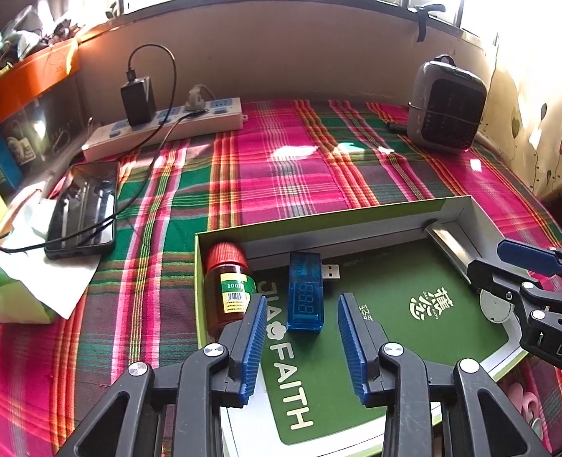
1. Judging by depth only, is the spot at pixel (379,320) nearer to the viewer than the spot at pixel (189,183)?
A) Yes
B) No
A) Yes
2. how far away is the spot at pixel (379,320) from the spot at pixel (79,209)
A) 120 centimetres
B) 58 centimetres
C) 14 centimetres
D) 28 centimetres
D) 28 centimetres
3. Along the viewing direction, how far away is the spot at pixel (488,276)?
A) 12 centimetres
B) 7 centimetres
A) 12 centimetres
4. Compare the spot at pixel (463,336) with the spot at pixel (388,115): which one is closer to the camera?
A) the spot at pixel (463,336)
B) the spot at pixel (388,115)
A) the spot at pixel (463,336)
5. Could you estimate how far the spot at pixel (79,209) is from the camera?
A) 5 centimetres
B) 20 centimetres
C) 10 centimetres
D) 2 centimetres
B) 20 centimetres
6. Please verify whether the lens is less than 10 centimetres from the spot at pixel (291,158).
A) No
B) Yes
A) No
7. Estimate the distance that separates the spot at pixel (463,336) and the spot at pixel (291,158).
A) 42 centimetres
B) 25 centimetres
B) 25 centimetres
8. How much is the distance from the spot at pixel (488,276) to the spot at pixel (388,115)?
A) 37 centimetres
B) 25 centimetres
A) 37 centimetres
